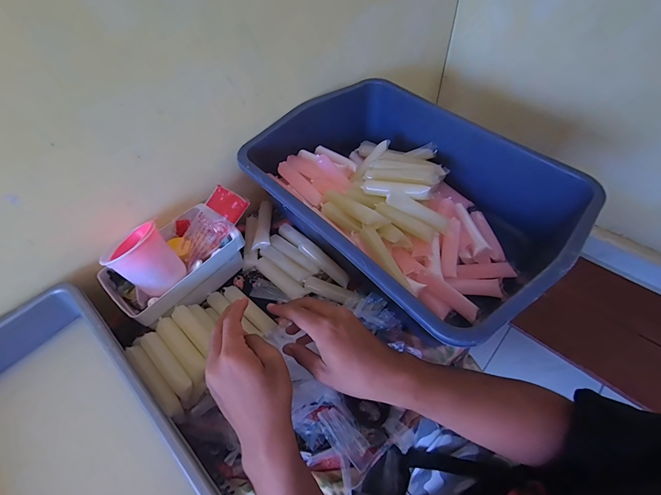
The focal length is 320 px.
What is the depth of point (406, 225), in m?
0.512
